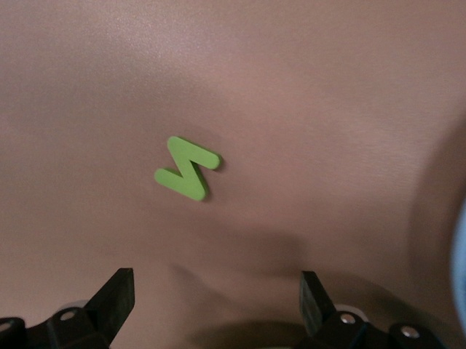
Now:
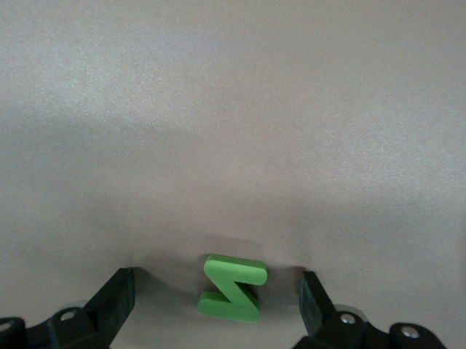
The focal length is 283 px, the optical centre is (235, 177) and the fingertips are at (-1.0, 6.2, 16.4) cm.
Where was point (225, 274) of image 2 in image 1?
[184, 151]
